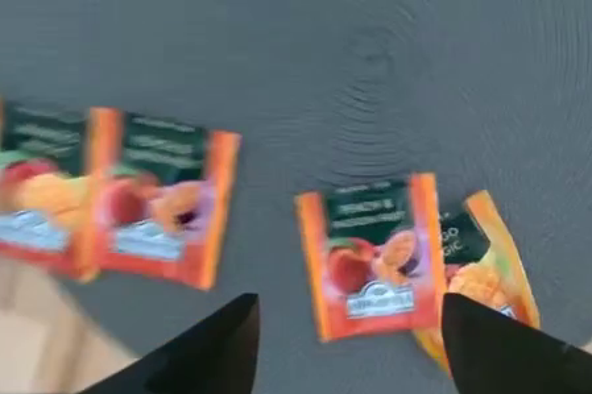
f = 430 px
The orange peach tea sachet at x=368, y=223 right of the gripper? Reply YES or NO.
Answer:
YES
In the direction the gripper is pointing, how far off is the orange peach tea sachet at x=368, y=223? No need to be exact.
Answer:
In the pointing direction, the distance still to close between the jaws and the orange peach tea sachet at x=368, y=223 is 107 mm.
